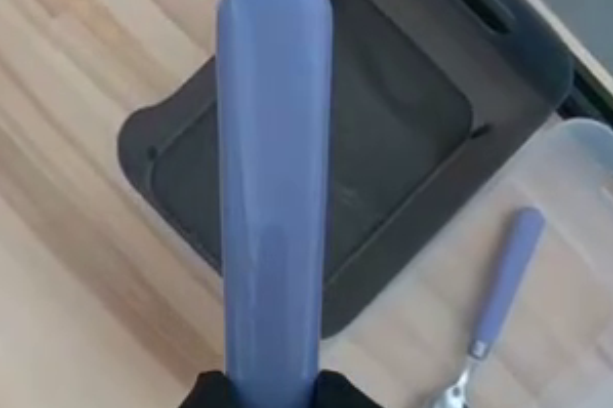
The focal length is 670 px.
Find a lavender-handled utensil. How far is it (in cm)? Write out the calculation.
Pixel: (275, 13)
Edge pixels: (226, 306), (320, 306)
Apparent size = 320 − 226 = 94 px
Real size ≈ 1.4 cm
Depth = focal length × real size / apparent size = 670 × 1.4 / 94 = 10.0 cm
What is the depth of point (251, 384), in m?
0.099
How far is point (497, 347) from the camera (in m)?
0.388
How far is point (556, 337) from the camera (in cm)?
39.1
